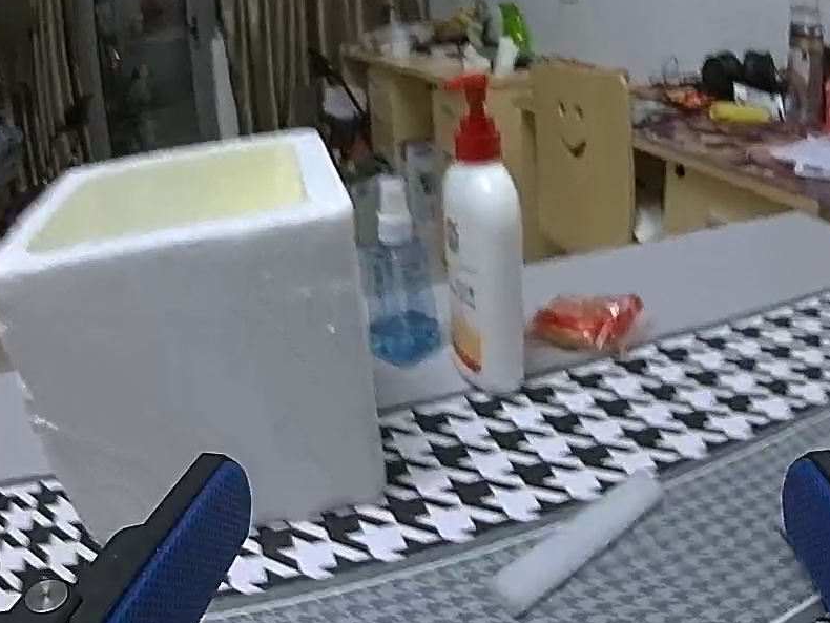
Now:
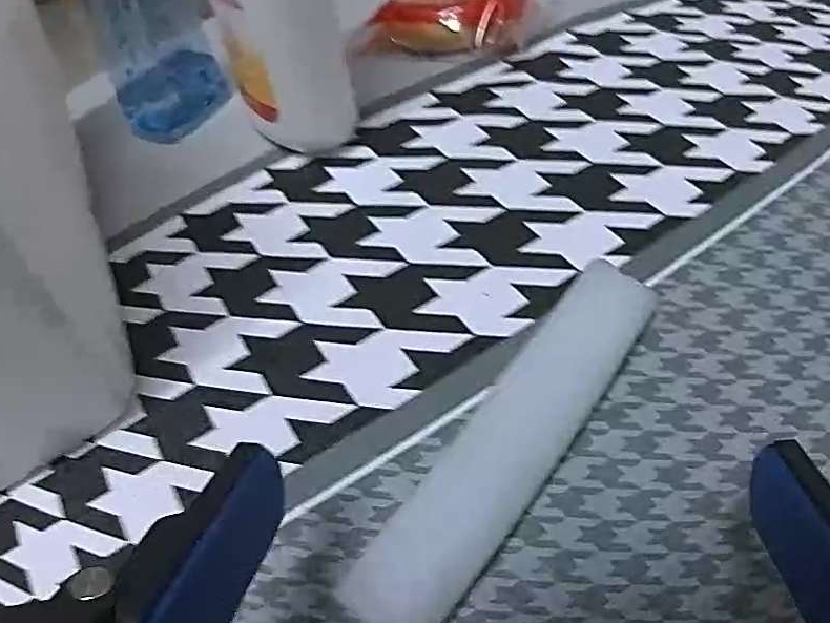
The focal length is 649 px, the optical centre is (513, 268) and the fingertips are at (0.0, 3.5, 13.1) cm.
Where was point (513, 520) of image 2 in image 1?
[575, 569]
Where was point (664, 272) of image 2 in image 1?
[674, 482]
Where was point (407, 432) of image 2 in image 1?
[530, 531]
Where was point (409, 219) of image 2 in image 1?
[546, 439]
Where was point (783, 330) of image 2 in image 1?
[730, 515]
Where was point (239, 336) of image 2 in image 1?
[446, 477]
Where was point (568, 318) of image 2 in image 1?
[619, 495]
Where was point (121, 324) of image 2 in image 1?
[383, 457]
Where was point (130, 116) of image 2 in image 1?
[375, 341]
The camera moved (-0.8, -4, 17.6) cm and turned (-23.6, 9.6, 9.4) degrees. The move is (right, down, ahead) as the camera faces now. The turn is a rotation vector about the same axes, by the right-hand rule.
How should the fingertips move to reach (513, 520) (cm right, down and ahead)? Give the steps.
Match in image 1: (575, 569)
Lens distortion: too large to triangulate
Depth ≈ 13.3 cm
Right of the camera ≈ 0.0 cm
Down from the camera ≈ 5.4 cm
From the fingertips = (right, down, depth) - fingertips = (0.0, 5.4, 13.3) - (0.0, 3.5, 13.1) = (0.0, 1.9, 0.2) cm
Is that point where the fingertips would close? no
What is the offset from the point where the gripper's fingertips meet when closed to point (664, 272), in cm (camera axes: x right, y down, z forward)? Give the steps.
Match in image 1: (674, 482)
Lens distortion: too large to triangulate
Depth ≈ 18.3 cm
Right of the camera = (x - centre x) · depth / focal length = (664 - 513) · 18.3 / 649 = 4.3 cm
Down from the camera = (y - centre y) · depth / focal length = (272 - 268) · 18.3 / 649 = 0.1 cm
From the fingertips = (right, down, depth) - fingertips = (4.3, 0.1, 18.3) - (0.0, 3.5, 13.1) = (4.3, -3.4, 5.2) cm
Is that point where the fingertips would close? no
